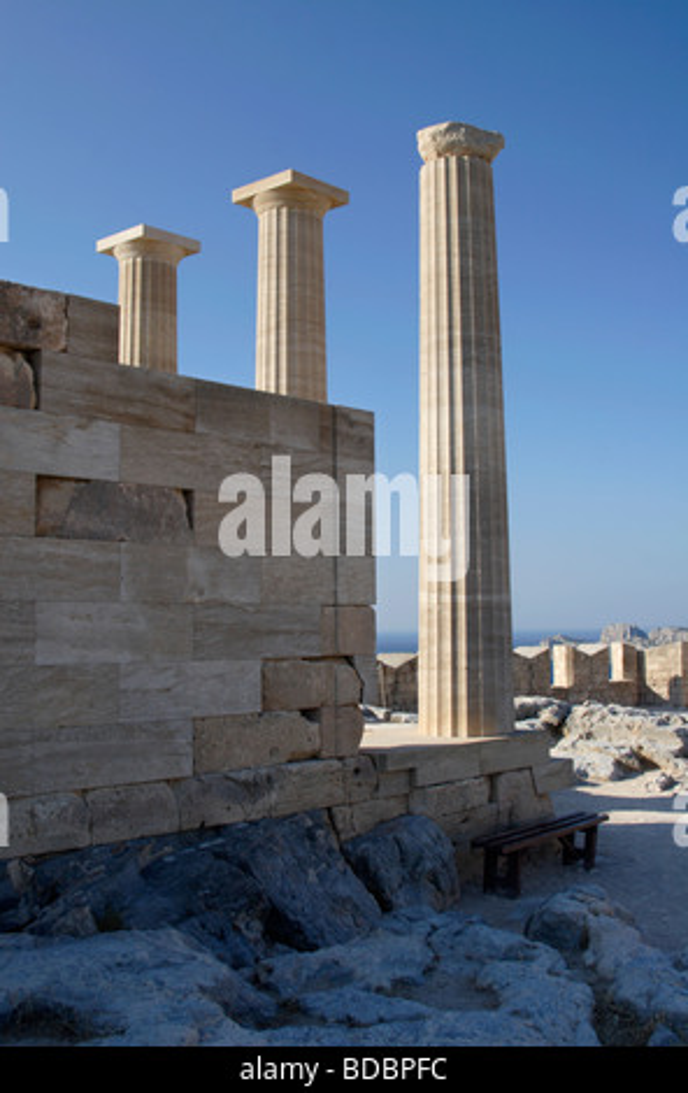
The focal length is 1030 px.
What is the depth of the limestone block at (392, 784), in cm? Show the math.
Endpoints: (377, 783), (412, 783)
Actual span: about 30.1 cm
Span in the image = 412 - 377 = 35 px
Distance from the camera = focal length * actual span / span in the image = 1030 * 30.1 / 35 = 885.8 cm
